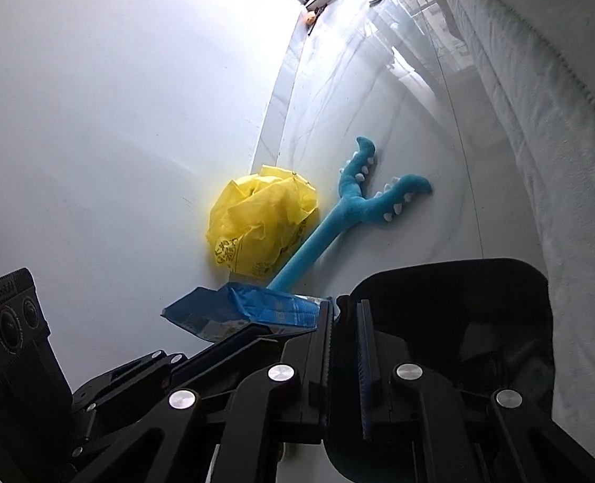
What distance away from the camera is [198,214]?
937 mm

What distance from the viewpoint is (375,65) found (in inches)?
35.83

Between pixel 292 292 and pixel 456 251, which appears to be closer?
pixel 456 251

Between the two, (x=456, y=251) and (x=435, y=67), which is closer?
(x=456, y=251)

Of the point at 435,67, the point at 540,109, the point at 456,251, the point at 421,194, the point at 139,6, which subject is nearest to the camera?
the point at 540,109

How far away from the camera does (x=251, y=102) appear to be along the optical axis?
46.34 inches

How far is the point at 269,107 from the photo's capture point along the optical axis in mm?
1225

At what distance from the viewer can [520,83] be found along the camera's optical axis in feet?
0.557

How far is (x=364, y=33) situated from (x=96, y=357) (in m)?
1.386

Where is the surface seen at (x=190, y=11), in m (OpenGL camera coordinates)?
(-0.489, 0.938, -1.048)

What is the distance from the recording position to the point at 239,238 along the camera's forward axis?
32.14 inches

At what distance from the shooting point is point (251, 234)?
0.805 m

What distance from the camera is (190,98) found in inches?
39.06

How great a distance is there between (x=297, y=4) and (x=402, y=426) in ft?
7.016

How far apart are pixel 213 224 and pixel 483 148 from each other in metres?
0.707

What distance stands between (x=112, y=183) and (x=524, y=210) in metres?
0.949

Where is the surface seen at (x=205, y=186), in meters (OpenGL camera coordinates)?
(-0.290, 0.165, -0.971)

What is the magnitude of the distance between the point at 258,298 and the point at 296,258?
0.611ft

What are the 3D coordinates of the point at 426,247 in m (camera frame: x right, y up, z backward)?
(0.240, -0.012, -0.573)

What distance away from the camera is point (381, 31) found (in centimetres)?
96.0

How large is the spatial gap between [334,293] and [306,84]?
3.077ft

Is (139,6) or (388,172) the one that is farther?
(139,6)

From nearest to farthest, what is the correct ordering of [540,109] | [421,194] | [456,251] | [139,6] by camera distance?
[540,109], [456,251], [421,194], [139,6]
